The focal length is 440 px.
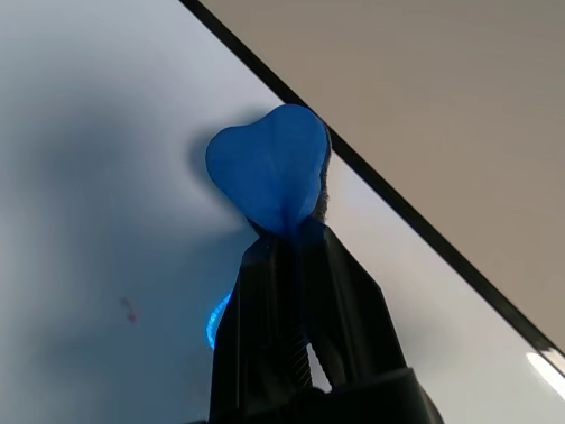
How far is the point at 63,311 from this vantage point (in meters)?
0.18

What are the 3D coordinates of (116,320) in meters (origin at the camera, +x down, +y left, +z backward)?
(0.045, 0.069, -0.183)

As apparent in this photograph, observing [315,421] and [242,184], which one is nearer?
[315,421]

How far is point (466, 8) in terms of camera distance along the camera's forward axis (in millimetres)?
183

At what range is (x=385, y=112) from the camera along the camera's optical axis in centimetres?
18.3

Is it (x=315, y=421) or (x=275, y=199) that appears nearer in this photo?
(x=315, y=421)

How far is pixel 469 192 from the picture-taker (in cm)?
17.9

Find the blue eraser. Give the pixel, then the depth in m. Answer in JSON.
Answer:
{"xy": [275, 168], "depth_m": 0.139}

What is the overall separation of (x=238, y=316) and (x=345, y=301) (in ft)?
0.08

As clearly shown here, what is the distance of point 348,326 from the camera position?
0.270ft

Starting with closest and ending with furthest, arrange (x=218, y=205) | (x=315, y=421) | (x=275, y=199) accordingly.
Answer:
(x=315, y=421) < (x=275, y=199) < (x=218, y=205)

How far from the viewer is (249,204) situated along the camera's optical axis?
135 millimetres

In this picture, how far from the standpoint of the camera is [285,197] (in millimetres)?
132

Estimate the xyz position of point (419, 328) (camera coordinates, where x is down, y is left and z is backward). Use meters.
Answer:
(0.046, -0.054, -0.175)

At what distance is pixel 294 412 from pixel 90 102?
0.557 feet

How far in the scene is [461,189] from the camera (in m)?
0.18

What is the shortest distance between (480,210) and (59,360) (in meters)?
0.18
